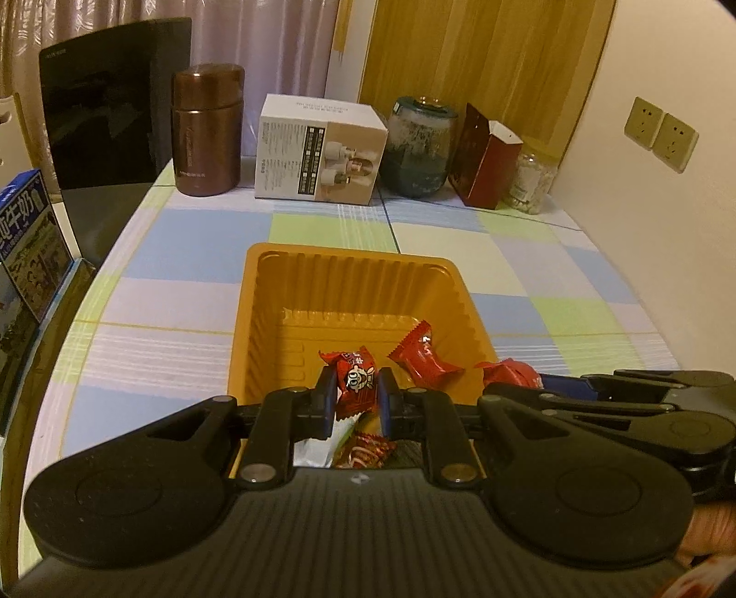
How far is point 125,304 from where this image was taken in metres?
0.312

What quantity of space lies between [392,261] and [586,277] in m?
0.402

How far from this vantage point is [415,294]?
368 mm

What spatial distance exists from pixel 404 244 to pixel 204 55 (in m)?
1.270

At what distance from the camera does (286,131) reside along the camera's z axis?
1.414ft

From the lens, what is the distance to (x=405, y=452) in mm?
246

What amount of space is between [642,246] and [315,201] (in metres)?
0.611

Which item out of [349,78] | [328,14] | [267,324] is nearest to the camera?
[267,324]

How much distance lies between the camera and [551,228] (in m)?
0.610

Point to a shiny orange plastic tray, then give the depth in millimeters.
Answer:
(261, 294), 296 millimeters

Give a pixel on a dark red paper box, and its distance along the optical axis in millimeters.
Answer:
(487,161), 529 millimeters

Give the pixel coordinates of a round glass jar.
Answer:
(418, 147)

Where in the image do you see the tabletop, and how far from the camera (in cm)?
[175,294], 33.8 cm

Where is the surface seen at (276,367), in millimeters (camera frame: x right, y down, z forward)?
(-74, 70, 302)

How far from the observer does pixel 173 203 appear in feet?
1.499

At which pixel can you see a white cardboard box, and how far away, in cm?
(318, 147), 45.6 cm

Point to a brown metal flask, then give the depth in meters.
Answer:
(208, 129), 0.420 meters

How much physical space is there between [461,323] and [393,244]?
192mm

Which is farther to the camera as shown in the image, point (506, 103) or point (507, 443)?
point (506, 103)

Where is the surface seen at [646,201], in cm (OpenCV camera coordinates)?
(54.9, -16.9, 46.2)

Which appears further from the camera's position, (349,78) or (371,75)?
(349,78)

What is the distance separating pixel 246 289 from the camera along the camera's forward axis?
27.4 centimetres

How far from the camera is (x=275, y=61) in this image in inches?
44.15
